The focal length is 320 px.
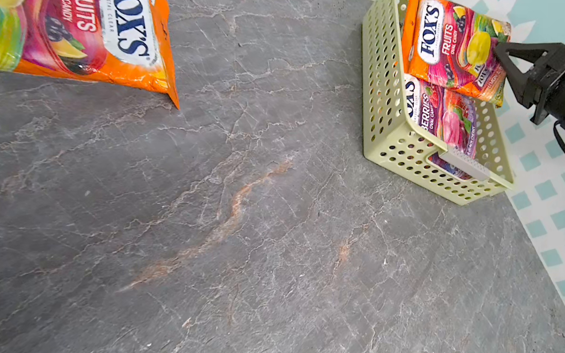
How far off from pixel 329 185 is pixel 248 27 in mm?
195

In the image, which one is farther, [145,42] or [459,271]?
[459,271]

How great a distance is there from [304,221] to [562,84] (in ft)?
1.123

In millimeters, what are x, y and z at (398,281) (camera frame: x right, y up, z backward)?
(127, -107, -324)

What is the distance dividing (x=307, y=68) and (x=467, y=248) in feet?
1.035

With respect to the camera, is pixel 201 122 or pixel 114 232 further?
pixel 201 122

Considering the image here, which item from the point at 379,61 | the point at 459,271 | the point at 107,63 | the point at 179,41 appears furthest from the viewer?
the point at 379,61

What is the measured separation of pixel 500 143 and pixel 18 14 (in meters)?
0.516

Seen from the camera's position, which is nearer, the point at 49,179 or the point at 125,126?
the point at 49,179

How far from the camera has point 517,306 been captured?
1.324ft

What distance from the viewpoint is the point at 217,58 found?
0.348 m

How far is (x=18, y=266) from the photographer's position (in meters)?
0.207

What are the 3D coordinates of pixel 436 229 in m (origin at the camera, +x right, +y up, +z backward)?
(0.208, -0.066, -0.394)

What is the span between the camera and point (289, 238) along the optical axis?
0.948 ft

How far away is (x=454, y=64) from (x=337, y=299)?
334 mm

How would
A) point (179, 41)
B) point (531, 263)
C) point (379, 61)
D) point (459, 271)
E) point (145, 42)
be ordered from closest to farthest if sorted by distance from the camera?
point (145, 42) < point (179, 41) < point (459, 271) < point (379, 61) < point (531, 263)

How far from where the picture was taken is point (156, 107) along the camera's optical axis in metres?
0.291

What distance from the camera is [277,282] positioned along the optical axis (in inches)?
10.45

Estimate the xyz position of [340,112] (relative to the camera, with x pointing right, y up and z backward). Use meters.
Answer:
(0.077, 0.075, -0.405)

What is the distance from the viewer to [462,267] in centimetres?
38.5

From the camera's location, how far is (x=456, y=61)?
1.351ft

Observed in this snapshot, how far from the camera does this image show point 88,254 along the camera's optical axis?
0.732 feet

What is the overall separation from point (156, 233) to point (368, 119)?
0.894 ft
